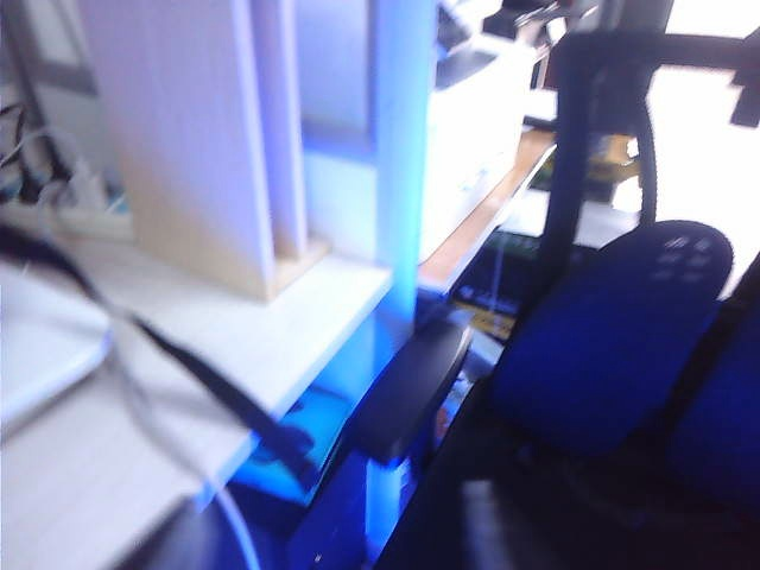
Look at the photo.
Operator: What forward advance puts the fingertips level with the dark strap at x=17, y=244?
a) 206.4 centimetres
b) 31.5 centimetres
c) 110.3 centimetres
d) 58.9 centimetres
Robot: b
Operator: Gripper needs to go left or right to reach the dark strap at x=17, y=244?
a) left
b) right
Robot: a
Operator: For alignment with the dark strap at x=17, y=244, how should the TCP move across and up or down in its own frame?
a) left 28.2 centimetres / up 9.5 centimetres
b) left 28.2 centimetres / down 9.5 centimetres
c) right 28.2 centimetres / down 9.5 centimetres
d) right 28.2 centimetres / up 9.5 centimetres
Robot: b
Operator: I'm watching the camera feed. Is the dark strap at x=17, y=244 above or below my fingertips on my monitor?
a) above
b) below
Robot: a
